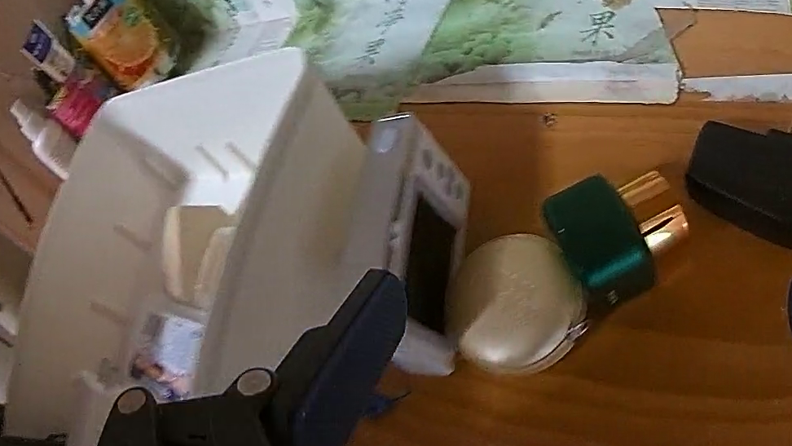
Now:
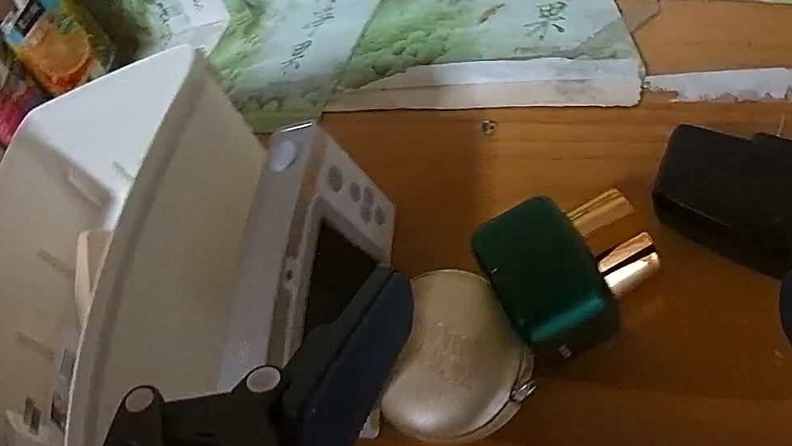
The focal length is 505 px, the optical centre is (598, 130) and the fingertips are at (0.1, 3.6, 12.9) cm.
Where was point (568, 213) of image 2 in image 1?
[618, 189]
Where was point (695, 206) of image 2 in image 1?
[718, 187]
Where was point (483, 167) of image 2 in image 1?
[544, 152]
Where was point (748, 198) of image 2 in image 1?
[760, 180]
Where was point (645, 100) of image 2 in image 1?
[681, 99]
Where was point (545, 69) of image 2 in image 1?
[597, 71]
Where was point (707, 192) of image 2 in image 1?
[728, 175]
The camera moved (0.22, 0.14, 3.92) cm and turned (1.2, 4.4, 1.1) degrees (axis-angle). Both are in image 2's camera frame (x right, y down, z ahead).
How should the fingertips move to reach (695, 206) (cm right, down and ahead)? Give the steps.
Same point in image 1: (718, 187)
Lens distortion: too large to triangulate
Estimated depth ≈ 14.1 cm
Right of the camera = (x - centre x) × depth / focal length = (695 - 598) × 14.1 / 505 = 2.7 cm
Down from the camera = (y - centre y) × depth / focal length = (206 - 130) × 14.1 / 505 = 2.1 cm
Offset = (right, down, depth) - fingertips = (2.7, 2.1, 14.1) - (0.1, 3.6, 12.9) = (2.6, -1.5, 1.2) cm
Between the fingers? no
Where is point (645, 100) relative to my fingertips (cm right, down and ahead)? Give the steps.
Same point in image 1: (681, 99)
Lens distortion: small
Corrected for the turn = (681, 99) rotated by (-1.2, -4.4, -1.1) degrees = (641, 109)
Disparity in y = 109 - 100 = 9 px, too small to triangulate
Estimated depth ≈ 19.6 cm
Right of the camera = (x - centre x) × depth / focal length = (645 - 598) × 19.6 / 505 = 1.8 cm
Down from the camera = (y - centre y) × depth / focal length = (100 - 130) × 19.6 / 505 = -1.2 cm
Offset = (right, down, depth) - fingertips = (1.8, -1.2, 19.6) - (0.1, 3.6, 12.9) = (1.7, -4.8, 6.7) cm
Between the fingers? no
